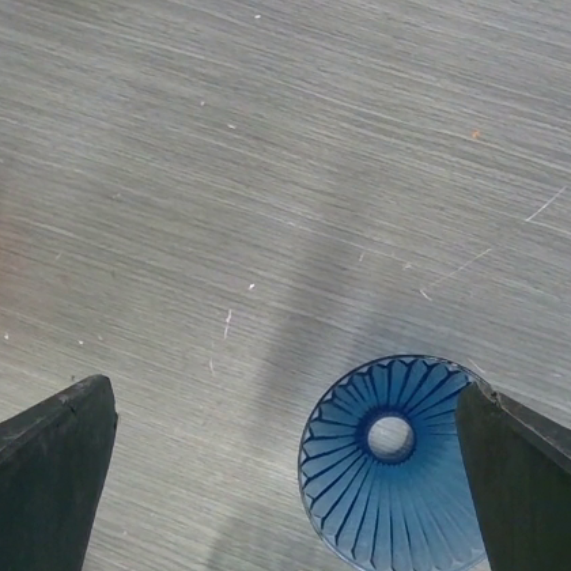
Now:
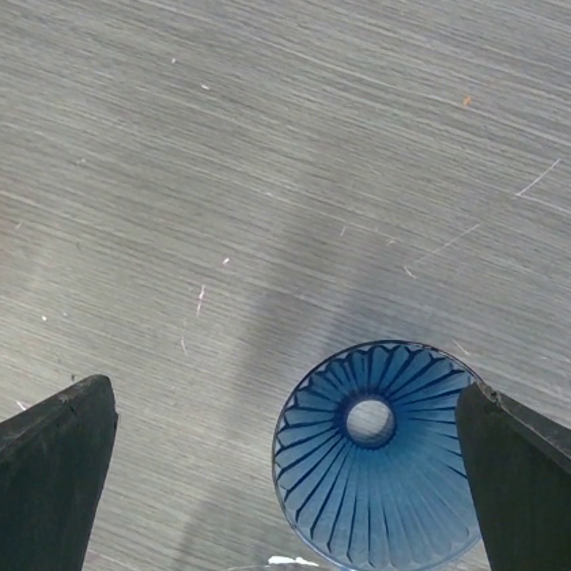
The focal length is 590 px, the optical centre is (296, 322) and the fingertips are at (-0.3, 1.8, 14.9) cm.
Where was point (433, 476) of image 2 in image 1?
[456, 491]
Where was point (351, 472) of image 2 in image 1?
[373, 486]
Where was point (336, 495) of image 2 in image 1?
[359, 507]
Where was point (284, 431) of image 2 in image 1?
[308, 442]
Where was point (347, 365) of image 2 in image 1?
[367, 378]
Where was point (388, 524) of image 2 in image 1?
[410, 534]
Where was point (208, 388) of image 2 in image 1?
[235, 407]
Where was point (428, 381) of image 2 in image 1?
[446, 395]
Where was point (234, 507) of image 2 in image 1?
[260, 523]
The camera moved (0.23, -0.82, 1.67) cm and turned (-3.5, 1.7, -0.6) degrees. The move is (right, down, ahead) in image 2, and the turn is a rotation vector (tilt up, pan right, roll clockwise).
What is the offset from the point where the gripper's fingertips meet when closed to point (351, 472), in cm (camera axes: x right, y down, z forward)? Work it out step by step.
In image 1: (373, 486)
Lens distortion: small
With the camera's turn undone = (373, 486) rotated by (3.5, -1.7, 0.6) degrees = (353, 448)
Disparity in y = 448 - 472 = -24 px
Pixels from centre = 448 - 322 = 126 px
Depth = (focal length * move down - pixels from centre * move ahead) / disparity = (590 * (-0.82) - 126 * 1.67) / (-24) = (-483.8 - 210.42) / (-24) = -694.22 / (-24) = 28.9 cm
Right of the camera = (x - centre x) * depth / focal length = (351 - 296) * 28.9 / 590 = 2.7 cm
Down from the camera = (y - centre y) * depth / focal length = (472 - 322) * 28.9 / 590 = 7.3 cm
From the fingertips = (right, down, depth) - fingertips = (2.7, 7.3, 28.9) - (-0.3, 1.8, 14.9) = (3.0, 5.5, 14.0) cm
Between the fingers? no
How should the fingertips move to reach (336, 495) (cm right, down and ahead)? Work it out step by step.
In image 1: (359, 507)
Lens distortion: small
With the camera's turn undone = (359, 507) rotated by (3.5, -1.7, 0.6) degrees = (339, 468)
Disparity in y = 468 - 495 = -27 px
Pixels from centre = 468 - 322 = 146 px
Depth = (focal length * move down - pixels from centre * move ahead) / disparity = (590 * (-0.82) - 146 * 1.67) / (-27) = (-483.8 - 243.82) / (-27) = -727.62 / (-27) = 26.9 cm
Right of the camera = (x - centre x) * depth / focal length = (336 - 296) * 26.9 / 590 = 1.8 cm
Down from the camera = (y - centre y) * depth / focal length = (495 - 322) * 26.9 / 590 = 7.9 cm
From the fingertips = (right, down, depth) - fingertips = (1.8, 7.9, 26.9) - (-0.3, 1.8, 14.9) = (2.1, 6.1, 12.0) cm
Between the fingers? no
